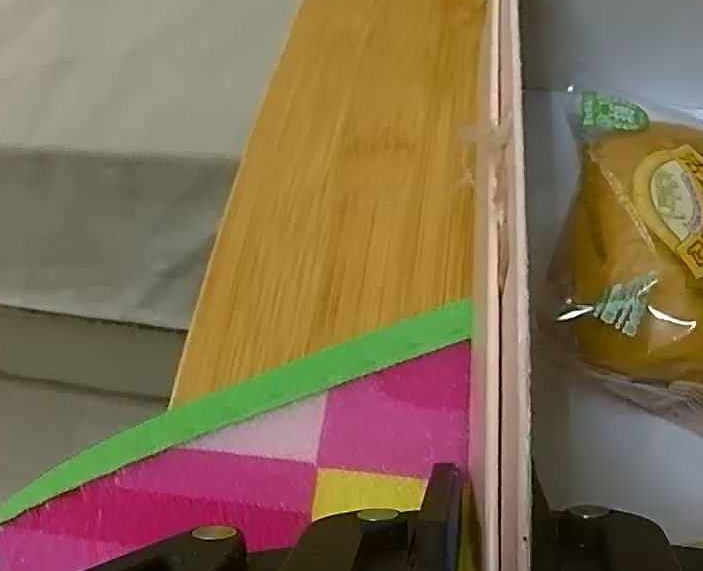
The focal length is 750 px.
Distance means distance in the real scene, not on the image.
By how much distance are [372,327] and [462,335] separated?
2.5cm

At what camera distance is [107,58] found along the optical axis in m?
0.391

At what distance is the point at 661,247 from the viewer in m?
0.160

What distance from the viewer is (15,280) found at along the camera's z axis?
0.497 m

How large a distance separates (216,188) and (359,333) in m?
0.208

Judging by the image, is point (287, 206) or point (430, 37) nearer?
point (287, 206)

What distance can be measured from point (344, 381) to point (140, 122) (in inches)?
9.55

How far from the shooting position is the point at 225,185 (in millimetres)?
382

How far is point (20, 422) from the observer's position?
700 mm

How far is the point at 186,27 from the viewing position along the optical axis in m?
0.394

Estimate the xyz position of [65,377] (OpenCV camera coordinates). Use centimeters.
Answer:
(-26.5, 8.2, 64.9)

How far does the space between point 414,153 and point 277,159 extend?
44 mm

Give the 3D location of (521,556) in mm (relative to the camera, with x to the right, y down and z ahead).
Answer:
(22, 37, 95)

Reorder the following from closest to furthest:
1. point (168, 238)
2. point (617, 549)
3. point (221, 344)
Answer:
1. point (617, 549)
2. point (221, 344)
3. point (168, 238)

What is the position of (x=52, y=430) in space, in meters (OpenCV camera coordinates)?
(-0.301, 0.140, 0.695)

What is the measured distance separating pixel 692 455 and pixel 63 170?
1.152ft

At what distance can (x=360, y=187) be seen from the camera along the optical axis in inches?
9.07

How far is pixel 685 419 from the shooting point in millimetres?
160

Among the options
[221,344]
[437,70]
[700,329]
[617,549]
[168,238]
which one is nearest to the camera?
[617,549]

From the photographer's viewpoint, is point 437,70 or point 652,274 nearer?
point 652,274

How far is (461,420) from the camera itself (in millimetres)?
179

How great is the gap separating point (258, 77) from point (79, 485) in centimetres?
25.3

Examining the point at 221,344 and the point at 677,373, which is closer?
the point at 677,373
